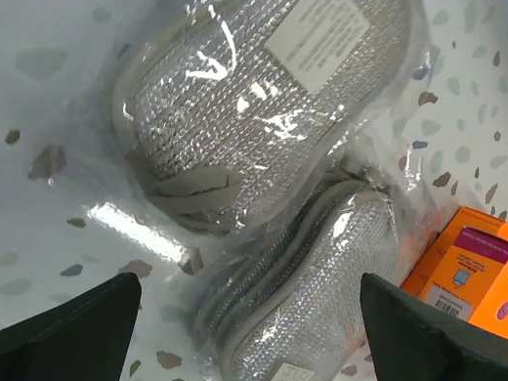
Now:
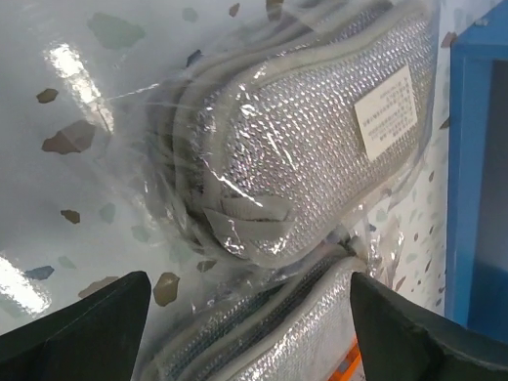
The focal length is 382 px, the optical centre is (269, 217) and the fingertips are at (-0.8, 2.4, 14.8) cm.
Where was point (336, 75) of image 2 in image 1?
[228, 23]
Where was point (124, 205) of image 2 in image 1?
[118, 202]
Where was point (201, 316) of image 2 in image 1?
[232, 273]
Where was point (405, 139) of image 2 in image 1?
[360, 52]
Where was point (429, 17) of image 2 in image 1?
out of view
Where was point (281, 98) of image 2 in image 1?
[172, 72]
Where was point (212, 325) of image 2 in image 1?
[241, 281]
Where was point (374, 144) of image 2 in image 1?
[312, 74]
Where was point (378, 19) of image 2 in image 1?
out of view
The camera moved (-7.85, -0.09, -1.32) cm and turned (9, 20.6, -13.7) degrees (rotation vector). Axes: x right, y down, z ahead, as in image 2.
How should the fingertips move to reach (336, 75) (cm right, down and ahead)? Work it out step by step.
Same point in image 1: (228, 23)
Lens distortion: small
Without the rotation = (228, 23) rotated by (-9, -20.6, 13.7) degrees = (130, 60)
Parallax in x = 130 - 336 = -206 px
Pixels from centre = 130 - 269 = -139 px
Depth = (focal length · move right - pixels from centre · move ahead) / parallax = (382 · (-7.85) - (-139) · (-1.32)) / (-206) = (-2998.7 - 183.48) / (-206) = -3182.18 / (-206) = 15.4 cm
Right of the camera = (x - centre x) · depth / focal length = (336 - 269) · 15.4 / 382 = 2.7 cm
Down from the camera = (y - centre y) · depth / focal length = (75 - 217) · 15.4 / 382 = -5.7 cm
Offset = (right, down, depth) - fingertips = (2.7, -5.7, 15.4) - (-0.8, 2.4, 14.8) = (3.5, -8.1, 0.6) cm
Would the fingertips close on that exact spot? no
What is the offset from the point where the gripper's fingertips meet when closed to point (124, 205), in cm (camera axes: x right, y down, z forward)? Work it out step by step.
Same point in image 1: (118, 202)
Lens distortion: small
Without the rotation = (118, 202) rotated by (-9, -20.6, 13.7) degrees = (-72, 202)
Parallax in x = -72 - 124 = -196 px
Pixels from centre = -72 - 269 = -341 px
Depth = (focal length · move right - pixels from centre · move ahead) / parallax = (382 · (-7.85) - (-341) · (-1.32)) / (-196) = (-2998.7 - 450.12) / (-196) = -3448.82 / (-196) = 17.6 cm
Right of the camera = (x - centre x) · depth / focal length = (124 - 269) · 17.6 / 382 = -6.7 cm
Down from the camera = (y - centre y) · depth / focal length = (205 - 217) · 17.6 / 382 = -0.6 cm
Offset = (right, down, depth) - fingertips = (-6.7, -0.6, 17.6) - (-0.8, 2.4, 14.8) = (-5.9, -3.0, 2.8) cm
Would the fingertips close on that exact spot? no
